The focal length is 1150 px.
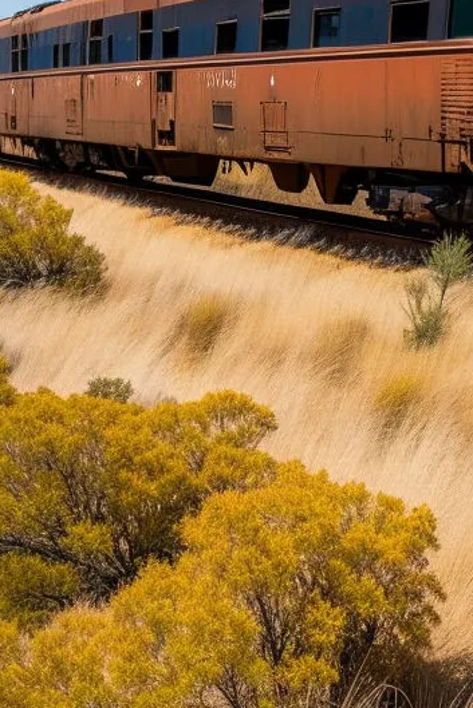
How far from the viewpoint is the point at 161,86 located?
662 inches

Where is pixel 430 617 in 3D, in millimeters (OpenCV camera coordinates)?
(822, 1118, 4921)

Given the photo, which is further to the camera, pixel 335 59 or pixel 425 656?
pixel 335 59

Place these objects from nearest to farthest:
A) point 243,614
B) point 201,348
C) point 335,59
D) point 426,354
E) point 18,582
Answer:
point 243,614 → point 18,582 → point 426,354 → point 201,348 → point 335,59

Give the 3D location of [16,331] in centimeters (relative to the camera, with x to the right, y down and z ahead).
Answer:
(-237, -25, 1233)

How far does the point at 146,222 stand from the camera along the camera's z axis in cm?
1598

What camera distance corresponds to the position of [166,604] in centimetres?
463

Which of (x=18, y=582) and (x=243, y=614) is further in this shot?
(x=18, y=582)

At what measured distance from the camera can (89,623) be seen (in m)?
4.92

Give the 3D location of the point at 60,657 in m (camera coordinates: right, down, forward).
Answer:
(-0.70, 1.21, 4.57)

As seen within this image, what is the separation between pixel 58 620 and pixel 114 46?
49.2 feet

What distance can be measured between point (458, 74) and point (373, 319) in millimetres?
2608

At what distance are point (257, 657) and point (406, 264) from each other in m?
7.46

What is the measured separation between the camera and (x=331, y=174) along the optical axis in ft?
44.1

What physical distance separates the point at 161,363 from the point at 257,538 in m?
5.47

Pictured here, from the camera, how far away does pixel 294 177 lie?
1443 cm

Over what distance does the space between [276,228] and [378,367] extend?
19.5ft

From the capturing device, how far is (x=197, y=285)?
1190 centimetres

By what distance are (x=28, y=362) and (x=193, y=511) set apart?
17.7ft

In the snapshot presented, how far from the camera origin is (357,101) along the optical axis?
12125 mm

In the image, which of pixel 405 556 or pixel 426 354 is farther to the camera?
pixel 426 354

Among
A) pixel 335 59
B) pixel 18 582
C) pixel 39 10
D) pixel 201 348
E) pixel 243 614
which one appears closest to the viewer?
pixel 243 614

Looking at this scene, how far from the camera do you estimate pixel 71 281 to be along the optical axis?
43.9ft
